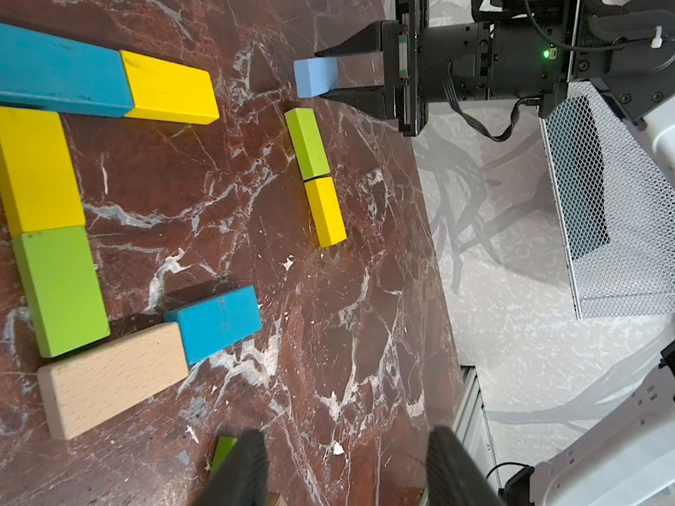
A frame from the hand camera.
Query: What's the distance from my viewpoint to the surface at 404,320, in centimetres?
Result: 50.1 centimetres
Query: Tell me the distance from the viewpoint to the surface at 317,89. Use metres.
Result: 0.334 metres
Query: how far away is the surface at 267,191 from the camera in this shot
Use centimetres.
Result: 30.5 centimetres
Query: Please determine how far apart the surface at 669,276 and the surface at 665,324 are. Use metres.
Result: 0.102 metres
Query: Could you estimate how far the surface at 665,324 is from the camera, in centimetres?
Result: 58.5 centimetres
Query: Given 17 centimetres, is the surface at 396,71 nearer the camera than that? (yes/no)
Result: no
